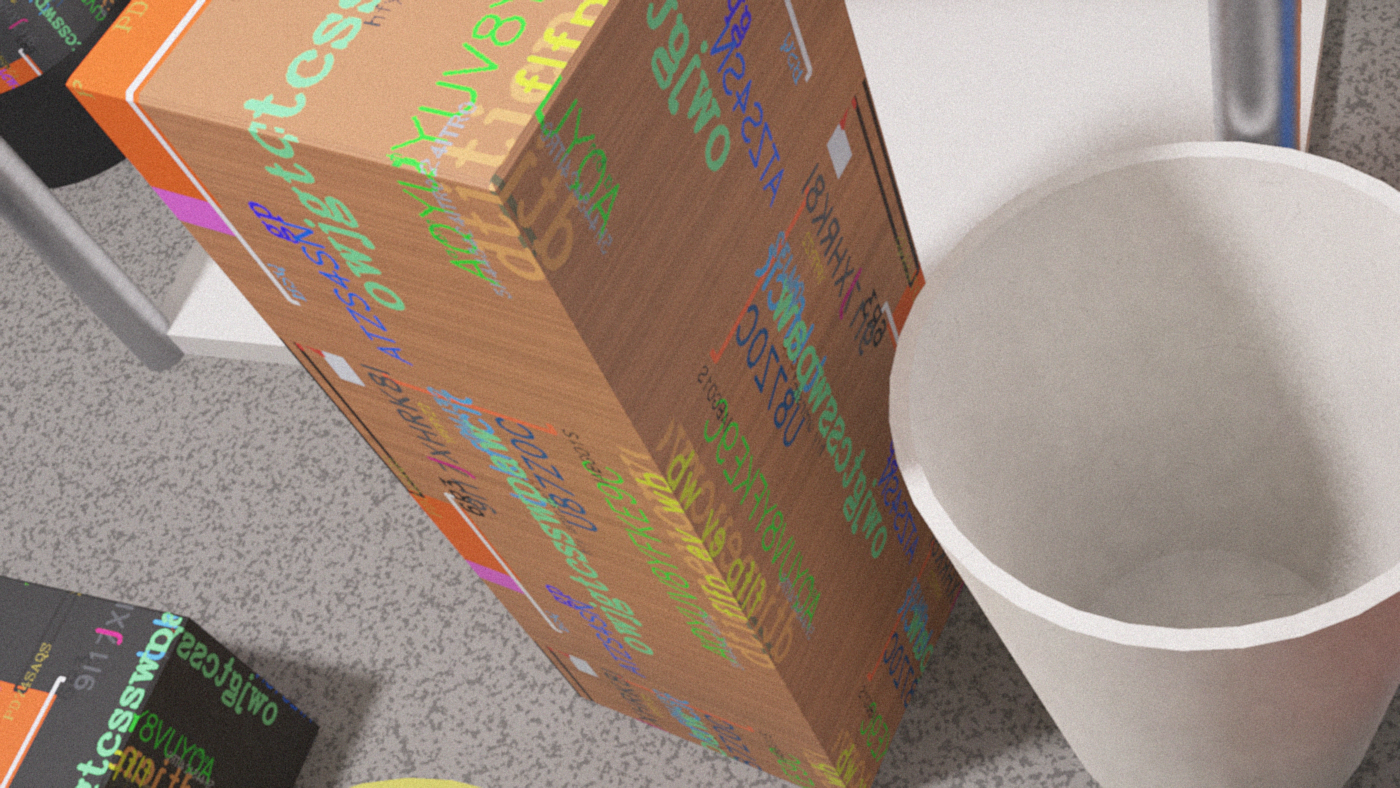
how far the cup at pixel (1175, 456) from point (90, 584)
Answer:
26.9 cm
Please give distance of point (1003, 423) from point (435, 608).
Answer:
16.0 cm
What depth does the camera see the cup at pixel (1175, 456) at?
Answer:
32.4 cm
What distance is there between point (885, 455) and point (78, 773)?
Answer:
16.6 cm
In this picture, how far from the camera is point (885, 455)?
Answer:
30.3 cm
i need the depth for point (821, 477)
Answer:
28.0 cm
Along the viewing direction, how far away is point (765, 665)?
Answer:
28.6 cm
